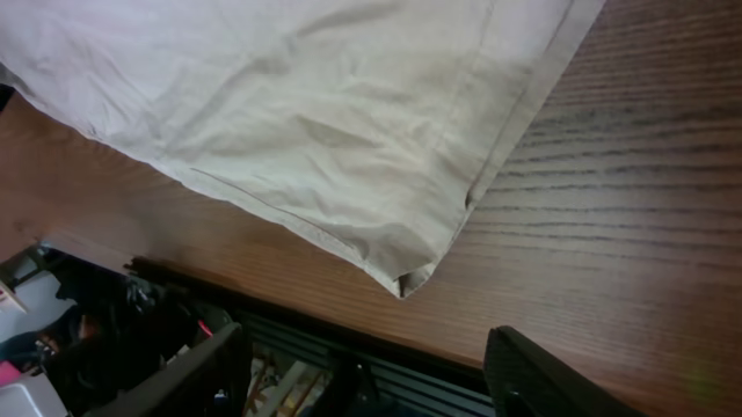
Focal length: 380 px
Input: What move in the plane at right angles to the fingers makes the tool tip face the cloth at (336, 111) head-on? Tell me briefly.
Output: Just 0.019 meters left and 0.030 meters up.
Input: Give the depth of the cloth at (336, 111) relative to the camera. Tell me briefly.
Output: Somewhere near 0.223 meters.
